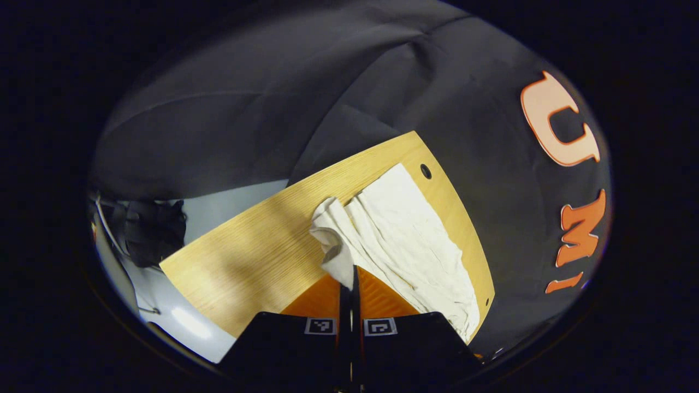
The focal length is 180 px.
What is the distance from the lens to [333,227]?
0.258 metres

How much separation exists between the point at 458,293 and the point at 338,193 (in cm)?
49.1

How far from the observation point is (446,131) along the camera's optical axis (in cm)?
50.1

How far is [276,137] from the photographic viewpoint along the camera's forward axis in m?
0.562

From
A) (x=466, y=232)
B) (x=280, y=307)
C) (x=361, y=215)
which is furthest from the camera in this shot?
(x=466, y=232)

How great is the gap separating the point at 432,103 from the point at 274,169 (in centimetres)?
74.7

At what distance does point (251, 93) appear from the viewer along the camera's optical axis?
321mm

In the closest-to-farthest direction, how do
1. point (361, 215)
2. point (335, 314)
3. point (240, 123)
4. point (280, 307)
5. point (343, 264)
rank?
point (335, 314), point (343, 264), point (280, 307), point (361, 215), point (240, 123)

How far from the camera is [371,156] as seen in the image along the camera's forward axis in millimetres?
387

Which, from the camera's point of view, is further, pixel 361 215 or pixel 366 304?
pixel 361 215

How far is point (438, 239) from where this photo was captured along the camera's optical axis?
400mm

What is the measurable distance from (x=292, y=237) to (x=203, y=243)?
126 millimetres

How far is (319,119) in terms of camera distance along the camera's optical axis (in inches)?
22.20

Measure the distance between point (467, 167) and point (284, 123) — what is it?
2.181ft

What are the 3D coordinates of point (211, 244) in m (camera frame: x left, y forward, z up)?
(0.174, 0.162, -0.064)

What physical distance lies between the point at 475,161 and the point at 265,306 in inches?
27.68

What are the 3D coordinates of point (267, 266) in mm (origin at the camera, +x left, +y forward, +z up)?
(106, 193, -99)

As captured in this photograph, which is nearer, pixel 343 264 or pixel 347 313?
pixel 347 313

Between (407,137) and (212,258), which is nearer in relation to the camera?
(212,258)

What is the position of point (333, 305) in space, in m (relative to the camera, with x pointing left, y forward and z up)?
(0.009, 0.083, -0.070)

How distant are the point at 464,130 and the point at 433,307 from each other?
0.601 m

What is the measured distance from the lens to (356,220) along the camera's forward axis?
0.947ft

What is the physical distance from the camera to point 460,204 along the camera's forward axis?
1.926 ft
